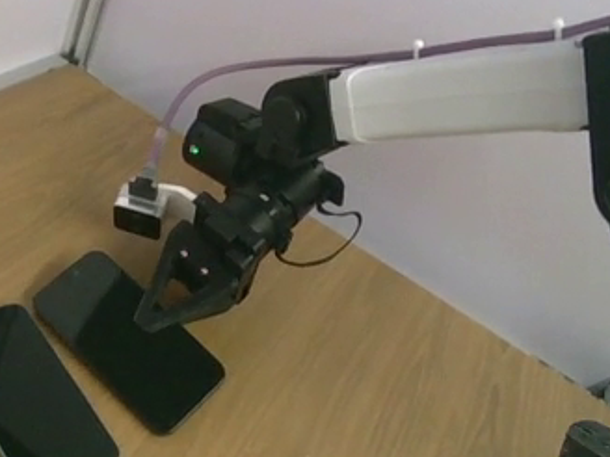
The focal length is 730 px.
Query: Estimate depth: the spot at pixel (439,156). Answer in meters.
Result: It's 0.798 meters away.
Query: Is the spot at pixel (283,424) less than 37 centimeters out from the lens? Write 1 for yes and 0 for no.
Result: 0
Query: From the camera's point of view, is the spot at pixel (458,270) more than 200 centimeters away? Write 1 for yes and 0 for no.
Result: 0
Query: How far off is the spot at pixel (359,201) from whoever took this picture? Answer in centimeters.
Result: The depth is 84.9 centimeters.
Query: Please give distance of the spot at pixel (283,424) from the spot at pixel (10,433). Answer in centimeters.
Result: Best guess: 20.9 centimeters.
